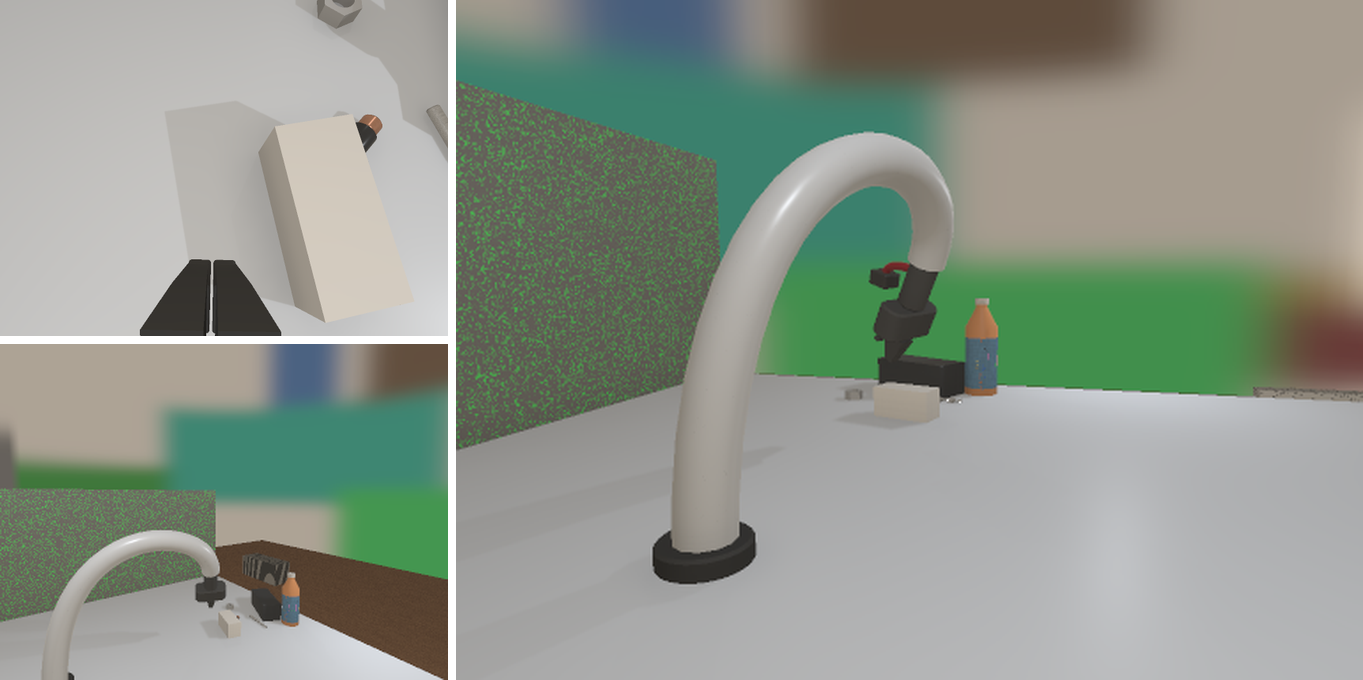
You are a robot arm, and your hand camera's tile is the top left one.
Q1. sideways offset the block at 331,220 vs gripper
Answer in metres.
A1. 0.067 meters right

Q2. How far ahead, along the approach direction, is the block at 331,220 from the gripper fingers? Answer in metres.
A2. 0.072 meters

